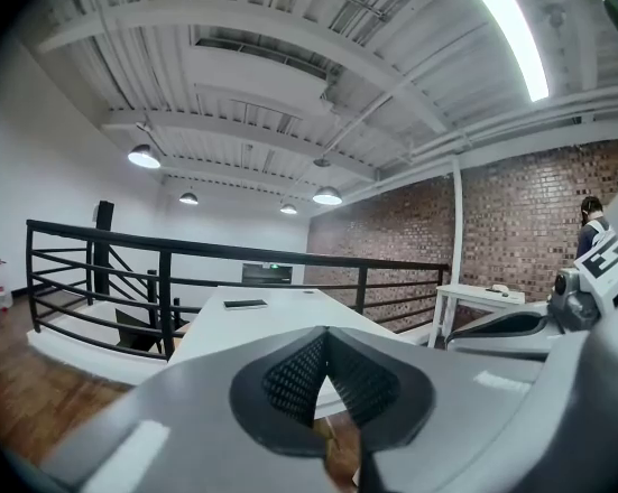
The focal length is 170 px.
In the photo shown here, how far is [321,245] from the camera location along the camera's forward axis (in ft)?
18.154

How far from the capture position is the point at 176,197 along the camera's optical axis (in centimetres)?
492.9

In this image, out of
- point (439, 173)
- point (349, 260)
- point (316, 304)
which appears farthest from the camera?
point (439, 173)

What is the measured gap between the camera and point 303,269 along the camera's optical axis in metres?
6.823

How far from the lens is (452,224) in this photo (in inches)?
74.82

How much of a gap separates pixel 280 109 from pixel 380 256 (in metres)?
2.942

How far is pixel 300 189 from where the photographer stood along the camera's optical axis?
16.248 feet

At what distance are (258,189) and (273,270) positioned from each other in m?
3.041

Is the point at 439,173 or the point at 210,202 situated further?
the point at 210,202

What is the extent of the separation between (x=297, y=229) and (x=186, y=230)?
3.935 metres

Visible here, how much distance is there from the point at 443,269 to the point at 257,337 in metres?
2.444

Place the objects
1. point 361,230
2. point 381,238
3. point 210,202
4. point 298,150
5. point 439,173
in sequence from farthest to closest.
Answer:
point 210,202
point 361,230
point 381,238
point 298,150
point 439,173

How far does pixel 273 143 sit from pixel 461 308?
12.338ft

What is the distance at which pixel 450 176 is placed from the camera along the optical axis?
6.358ft

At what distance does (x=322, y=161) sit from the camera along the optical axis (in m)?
2.484

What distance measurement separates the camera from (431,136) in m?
1.952

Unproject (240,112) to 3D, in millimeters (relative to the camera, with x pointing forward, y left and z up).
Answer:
(2175, 1122, 2099)

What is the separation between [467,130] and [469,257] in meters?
1.623

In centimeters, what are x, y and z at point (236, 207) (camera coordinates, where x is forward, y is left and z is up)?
(567.2, 256.7, 134.3)

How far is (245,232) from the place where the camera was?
5789 mm

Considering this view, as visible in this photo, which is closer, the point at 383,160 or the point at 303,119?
the point at 303,119

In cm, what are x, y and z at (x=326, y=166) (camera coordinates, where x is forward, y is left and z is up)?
(253.5, -27.3, 128.7)

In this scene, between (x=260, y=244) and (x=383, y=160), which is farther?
(x=260, y=244)
